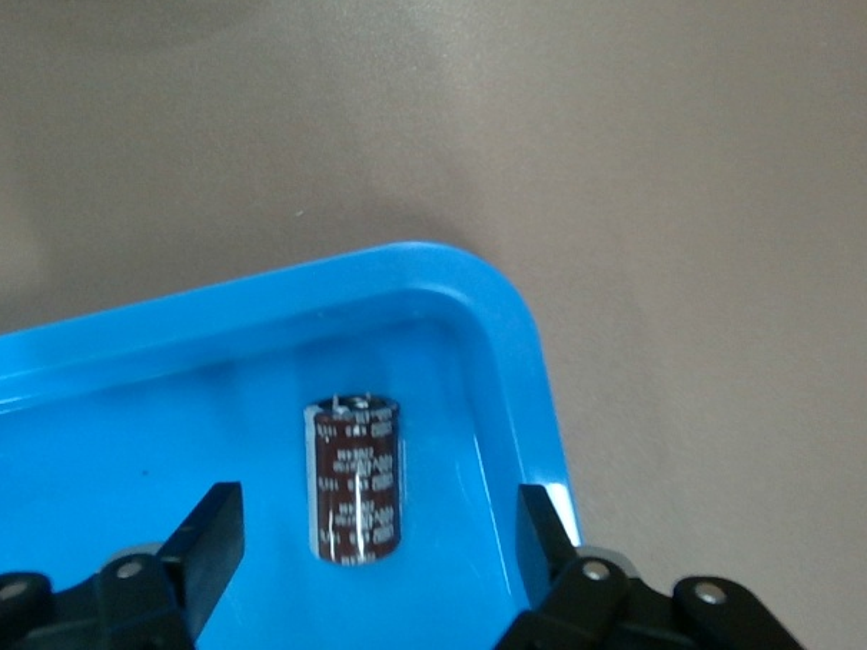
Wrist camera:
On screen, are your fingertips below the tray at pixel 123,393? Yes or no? Yes.
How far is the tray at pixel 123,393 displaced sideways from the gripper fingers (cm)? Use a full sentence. For the fingers to line up with the tray at pixel 123,393, the hand should shift 9.1 centimeters left.
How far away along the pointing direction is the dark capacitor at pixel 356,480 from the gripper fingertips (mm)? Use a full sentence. Only counting the approach direction, the dark capacitor at pixel 356,480 is forward of the fingertip plane by 10 millimeters.
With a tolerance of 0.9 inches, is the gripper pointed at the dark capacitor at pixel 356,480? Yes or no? Yes
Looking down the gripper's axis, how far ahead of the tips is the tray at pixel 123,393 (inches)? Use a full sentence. The along-axis distance from the fingertips to the tray at pixel 123,393 works out to 1.2 inches.
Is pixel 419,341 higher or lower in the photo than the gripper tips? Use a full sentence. In the photo, pixel 419,341 appears higher than the gripper tips.
